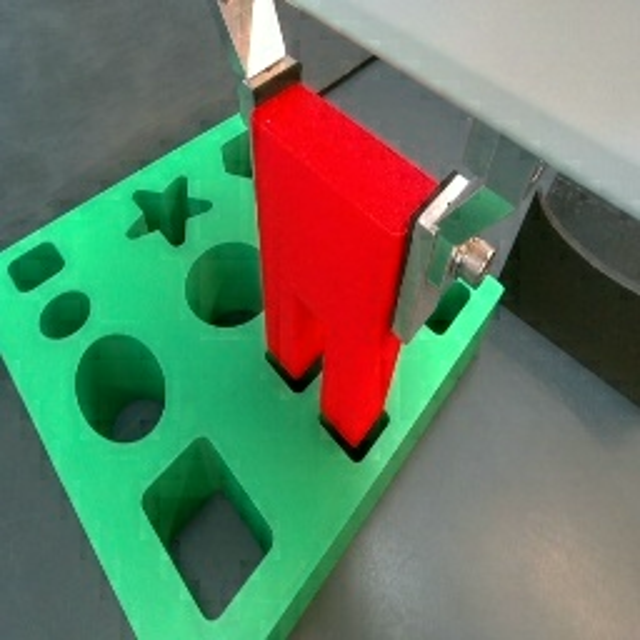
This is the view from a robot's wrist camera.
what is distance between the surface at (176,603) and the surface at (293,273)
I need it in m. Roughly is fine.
0.11 m
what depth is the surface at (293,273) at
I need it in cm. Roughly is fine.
15 cm
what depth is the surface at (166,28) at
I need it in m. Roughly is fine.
0.34 m
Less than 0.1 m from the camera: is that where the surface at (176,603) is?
no
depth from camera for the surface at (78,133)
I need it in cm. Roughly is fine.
30 cm
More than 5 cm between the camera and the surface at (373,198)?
yes
